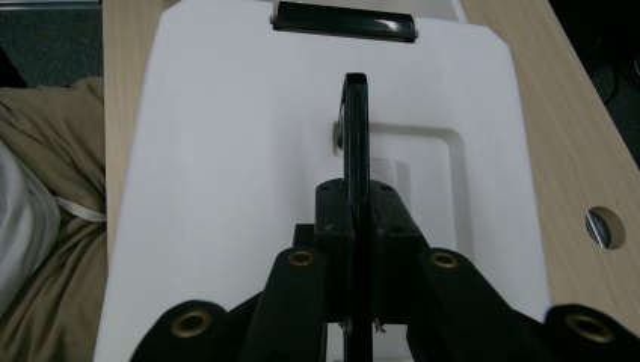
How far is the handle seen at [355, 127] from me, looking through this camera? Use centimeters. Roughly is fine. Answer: roughly 10 cm
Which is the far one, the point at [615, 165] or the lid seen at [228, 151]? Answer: the point at [615, 165]
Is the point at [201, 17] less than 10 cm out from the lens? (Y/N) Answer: N
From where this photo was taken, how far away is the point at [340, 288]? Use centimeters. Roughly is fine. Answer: roughly 7 cm
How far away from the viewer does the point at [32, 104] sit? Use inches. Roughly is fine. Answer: roughly 16 in
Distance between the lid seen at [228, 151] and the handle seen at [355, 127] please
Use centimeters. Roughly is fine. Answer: roughly 5 cm
